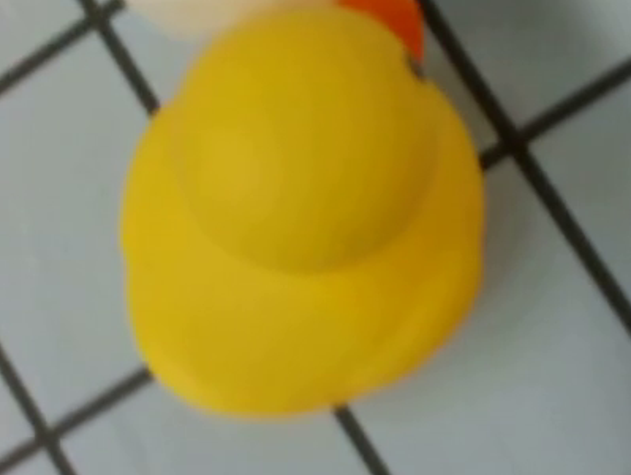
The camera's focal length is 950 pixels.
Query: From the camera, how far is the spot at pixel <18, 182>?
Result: 15.8 centimeters.
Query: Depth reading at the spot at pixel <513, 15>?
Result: 14.7 centimeters.
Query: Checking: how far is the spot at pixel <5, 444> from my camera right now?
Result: 15.6 centimeters.
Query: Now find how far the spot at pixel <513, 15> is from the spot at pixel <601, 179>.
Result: 2.9 centimeters.
